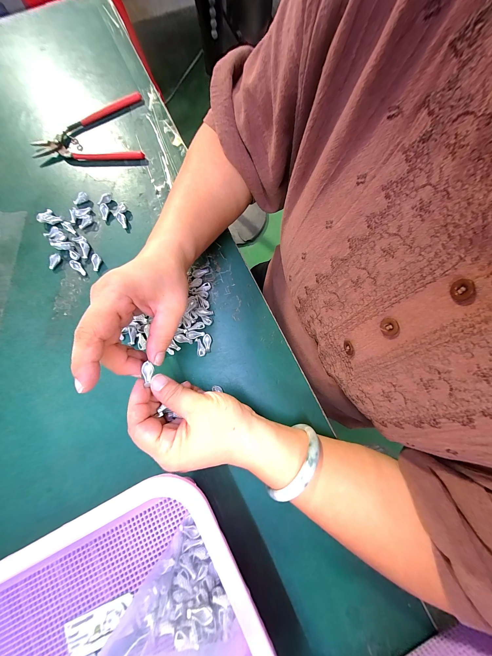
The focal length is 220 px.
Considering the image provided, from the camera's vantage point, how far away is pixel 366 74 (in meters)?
0.128

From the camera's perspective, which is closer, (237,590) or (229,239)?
(237,590)

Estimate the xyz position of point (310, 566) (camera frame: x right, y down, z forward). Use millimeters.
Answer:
(65, 242, 222)

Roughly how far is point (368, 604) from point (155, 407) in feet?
0.936

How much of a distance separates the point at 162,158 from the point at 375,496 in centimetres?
46.0

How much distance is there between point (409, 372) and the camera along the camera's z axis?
0.492 ft

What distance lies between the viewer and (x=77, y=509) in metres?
0.232

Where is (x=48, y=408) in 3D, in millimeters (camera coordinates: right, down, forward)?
(-227, 92, 251)

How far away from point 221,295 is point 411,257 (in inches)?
7.54

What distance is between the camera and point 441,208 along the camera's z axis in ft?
0.415

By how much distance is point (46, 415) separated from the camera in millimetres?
250

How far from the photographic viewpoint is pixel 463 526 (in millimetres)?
161

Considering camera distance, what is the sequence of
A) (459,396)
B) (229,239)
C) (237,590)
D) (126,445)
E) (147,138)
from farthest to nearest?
(147,138), (229,239), (126,445), (237,590), (459,396)

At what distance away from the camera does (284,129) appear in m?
0.192

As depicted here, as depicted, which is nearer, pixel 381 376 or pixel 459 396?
pixel 459 396

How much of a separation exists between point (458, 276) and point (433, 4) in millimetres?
133

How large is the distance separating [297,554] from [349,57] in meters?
0.406

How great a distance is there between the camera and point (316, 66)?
0.485ft

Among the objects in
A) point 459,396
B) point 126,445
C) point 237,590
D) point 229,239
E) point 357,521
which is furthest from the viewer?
point 229,239

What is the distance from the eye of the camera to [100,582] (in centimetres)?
22.0

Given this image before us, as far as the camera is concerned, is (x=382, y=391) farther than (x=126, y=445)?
No

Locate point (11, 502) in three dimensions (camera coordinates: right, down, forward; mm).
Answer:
(-253, 189, 235)

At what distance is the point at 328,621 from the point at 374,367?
26.1cm
